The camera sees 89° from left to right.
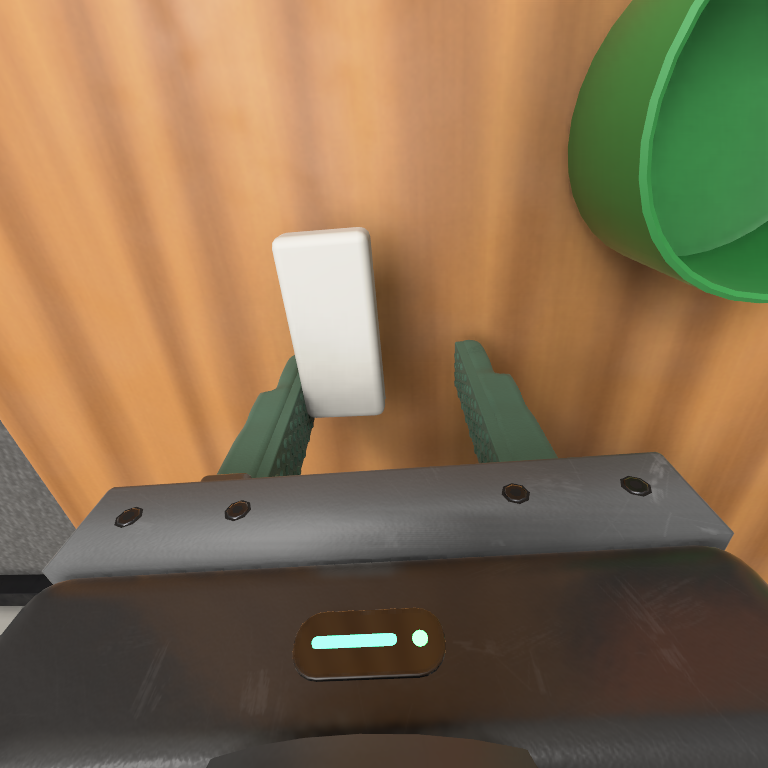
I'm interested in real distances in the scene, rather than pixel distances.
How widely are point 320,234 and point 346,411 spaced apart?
58 millimetres

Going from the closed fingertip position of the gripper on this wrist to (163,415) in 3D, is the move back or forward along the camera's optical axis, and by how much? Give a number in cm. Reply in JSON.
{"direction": "forward", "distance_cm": 3.5}

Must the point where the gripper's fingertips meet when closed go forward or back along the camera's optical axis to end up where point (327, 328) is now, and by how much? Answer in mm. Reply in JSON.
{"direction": "back", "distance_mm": 43}

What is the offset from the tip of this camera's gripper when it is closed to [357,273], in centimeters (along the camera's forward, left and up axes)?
(-5.2, 0.8, 2.5)

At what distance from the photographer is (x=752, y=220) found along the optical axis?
0.14 metres

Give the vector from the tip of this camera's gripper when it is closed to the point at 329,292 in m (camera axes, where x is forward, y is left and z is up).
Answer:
(-0.048, 0.017, 0.020)

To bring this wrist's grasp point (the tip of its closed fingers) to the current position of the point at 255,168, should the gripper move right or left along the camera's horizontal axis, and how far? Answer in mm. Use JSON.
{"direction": "left", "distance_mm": 47}

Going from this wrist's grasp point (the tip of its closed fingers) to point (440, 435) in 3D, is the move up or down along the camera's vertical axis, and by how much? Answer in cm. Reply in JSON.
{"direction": "down", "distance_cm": 3.3}

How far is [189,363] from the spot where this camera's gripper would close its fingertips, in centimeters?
9.3

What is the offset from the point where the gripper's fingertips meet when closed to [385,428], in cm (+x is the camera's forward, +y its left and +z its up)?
(3.3, 0.0, -2.9)

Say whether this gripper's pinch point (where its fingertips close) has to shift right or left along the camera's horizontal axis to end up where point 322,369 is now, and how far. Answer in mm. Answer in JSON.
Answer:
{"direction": "left", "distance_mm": 21}

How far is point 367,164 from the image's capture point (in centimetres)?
13.9

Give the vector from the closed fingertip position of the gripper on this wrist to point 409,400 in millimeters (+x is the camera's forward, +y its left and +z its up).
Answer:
(24, -12, -15)

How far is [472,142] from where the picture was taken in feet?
0.44

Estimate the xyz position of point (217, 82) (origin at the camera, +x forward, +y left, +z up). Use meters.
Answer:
(0.129, 0.055, 0.099)

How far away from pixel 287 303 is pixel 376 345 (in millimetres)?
30

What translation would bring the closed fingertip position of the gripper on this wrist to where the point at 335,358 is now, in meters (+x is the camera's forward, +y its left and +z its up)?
(-0.038, 0.016, 0.002)

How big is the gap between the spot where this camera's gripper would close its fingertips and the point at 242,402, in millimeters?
77

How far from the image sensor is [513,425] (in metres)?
0.11

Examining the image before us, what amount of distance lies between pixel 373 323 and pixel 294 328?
25 mm
